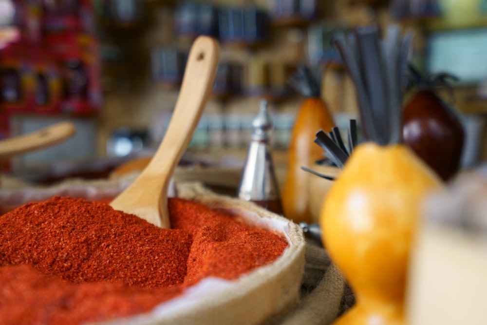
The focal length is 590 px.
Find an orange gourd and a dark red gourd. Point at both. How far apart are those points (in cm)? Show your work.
Orange gourd: pixel (304, 149), depth: about 85.4 cm
Dark red gourd: pixel (433, 126), depth: about 85.6 cm
Difference in the image plane: about 18.9 cm
Depth difference = 85.6 - 85.4 = 0.2 cm
Straight-line distance = sqrt(difference in the image plane^2 + depth difference^2) = sqrt(18.9^2 + 0.2^2) = 18.9 cm
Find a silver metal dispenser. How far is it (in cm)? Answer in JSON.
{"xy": [260, 166], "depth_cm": 79.7}
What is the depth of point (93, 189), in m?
0.853
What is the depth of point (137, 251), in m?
0.643
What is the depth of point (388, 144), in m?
0.492
